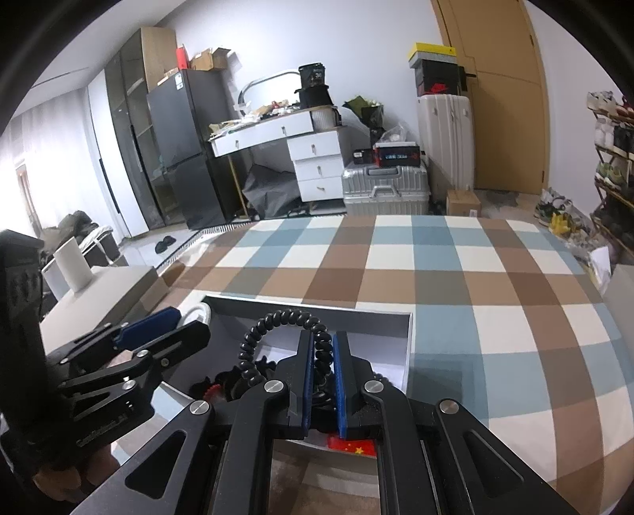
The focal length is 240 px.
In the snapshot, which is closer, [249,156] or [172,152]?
[172,152]

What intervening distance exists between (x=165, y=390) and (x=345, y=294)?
0.212 meters

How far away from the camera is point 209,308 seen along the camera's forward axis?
0.522 feet

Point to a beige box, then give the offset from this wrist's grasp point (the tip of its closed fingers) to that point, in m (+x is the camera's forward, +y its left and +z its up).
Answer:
[119, 285], offset (0.188, 0.361, 0.018)

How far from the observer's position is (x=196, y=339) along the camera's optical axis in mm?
133

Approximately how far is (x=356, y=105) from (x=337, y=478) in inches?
69.70

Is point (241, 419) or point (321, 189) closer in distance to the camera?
point (241, 419)

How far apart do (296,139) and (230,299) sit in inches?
58.28

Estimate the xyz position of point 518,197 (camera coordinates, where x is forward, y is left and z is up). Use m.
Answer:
(1.418, -1.546, 0.615)

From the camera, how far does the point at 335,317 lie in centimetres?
17.5

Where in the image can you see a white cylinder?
(73, 266)

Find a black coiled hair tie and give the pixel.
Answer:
(277, 321)

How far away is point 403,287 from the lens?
0.272 metres

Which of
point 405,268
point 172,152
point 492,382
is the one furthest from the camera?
point 172,152

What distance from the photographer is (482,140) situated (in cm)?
138.2

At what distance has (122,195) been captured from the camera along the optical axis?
2.051 meters

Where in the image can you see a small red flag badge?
(353, 446)

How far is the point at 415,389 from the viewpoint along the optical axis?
0.168m

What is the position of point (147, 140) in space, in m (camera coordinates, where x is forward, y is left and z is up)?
(1.621, 1.702, 1.293)

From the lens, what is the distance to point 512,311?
0.667 ft

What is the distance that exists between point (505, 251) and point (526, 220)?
136.7cm
